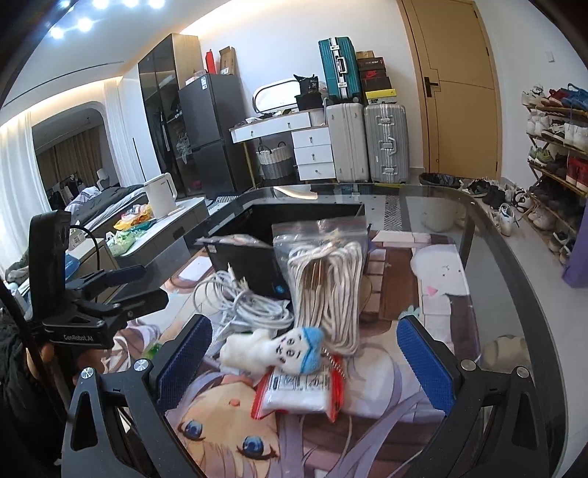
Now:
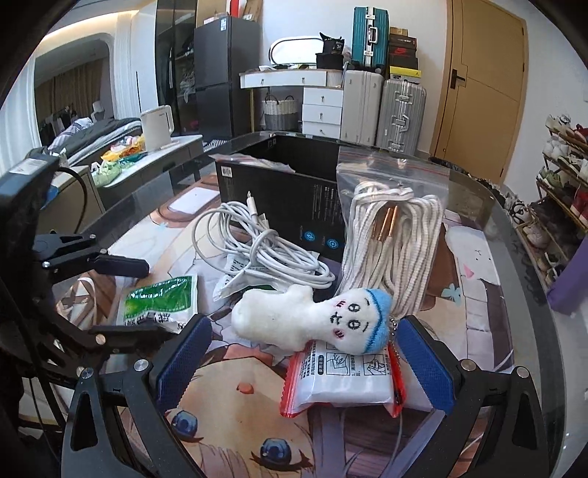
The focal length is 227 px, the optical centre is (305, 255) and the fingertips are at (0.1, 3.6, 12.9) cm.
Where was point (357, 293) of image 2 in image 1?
[295, 331]
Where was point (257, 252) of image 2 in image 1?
[236, 308]
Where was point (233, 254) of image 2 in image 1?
[226, 311]
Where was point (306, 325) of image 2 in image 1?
[262, 355]
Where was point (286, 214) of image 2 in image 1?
[258, 276]
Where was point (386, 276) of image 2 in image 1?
[324, 314]
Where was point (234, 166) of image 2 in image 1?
[216, 244]
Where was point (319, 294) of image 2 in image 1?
[280, 333]
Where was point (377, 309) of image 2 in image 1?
[308, 341]
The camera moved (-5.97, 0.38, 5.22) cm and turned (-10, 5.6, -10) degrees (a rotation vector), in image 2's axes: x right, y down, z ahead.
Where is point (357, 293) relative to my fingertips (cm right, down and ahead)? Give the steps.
In image 1: (295, 331)
Lens distortion: small
Corrected for the turn = (295, 331) rotated by (10, -5.6, 10) degrees = (264, 285)
Shift in x = 264 - 357 = -93 px
Pixels from centre = 264 - 305 = -41 px
Depth = (focal length × move right - pixels from centre × move ahead) / shift = (227 × (-5.97) - (-41) × 5.22) / (-93) = (-1355.19 - (-214.02)) / (-93) = -1141.17 / (-93) = 12.3 cm
Right of the camera ≈ 3.0 cm
Down from the camera ≈ 2.2 cm
Offset = (right, down, depth) - fingertips = (3.0, 2.2, 12.3) - (0.1, 3.6, 12.9) = (2.9, -1.4, -0.6) cm
Between the fingers? maybe
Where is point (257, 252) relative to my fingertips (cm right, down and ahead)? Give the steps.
In image 1: (236, 308)
Lens distortion: too large to triangulate
Estimated depth ≈ 15.9 cm
Right of the camera = (x - centre x) × depth / focal length = (257 - 305) × 15.9 / 227 = -3.4 cm
Down from the camera = (y - centre y) × depth / focal length = (252 - 255) × 15.9 / 227 = -0.2 cm
Offset = (right, down, depth) - fingertips = (-3.4, -0.2, 15.9) - (0.1, 3.6, 12.9) = (-3.5, -3.8, 3.0) cm
Between the fingers? no
